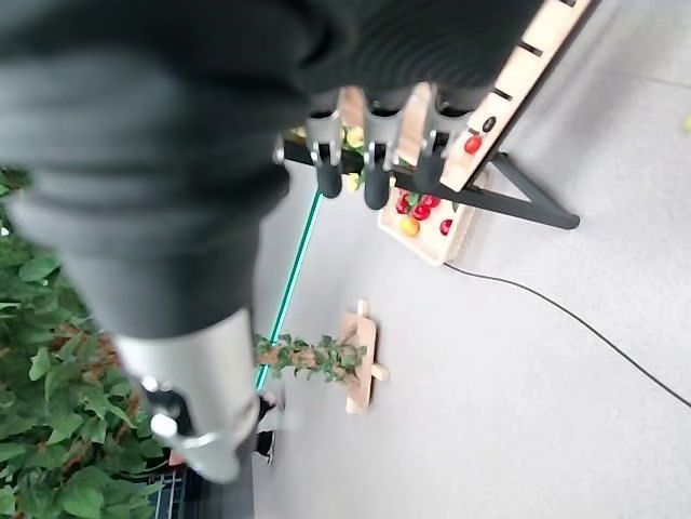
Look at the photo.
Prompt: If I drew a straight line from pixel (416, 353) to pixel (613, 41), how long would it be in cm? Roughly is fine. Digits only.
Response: 97

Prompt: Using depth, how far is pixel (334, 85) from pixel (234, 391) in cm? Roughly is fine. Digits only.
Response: 7

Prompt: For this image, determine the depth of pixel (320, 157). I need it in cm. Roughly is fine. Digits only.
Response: 17

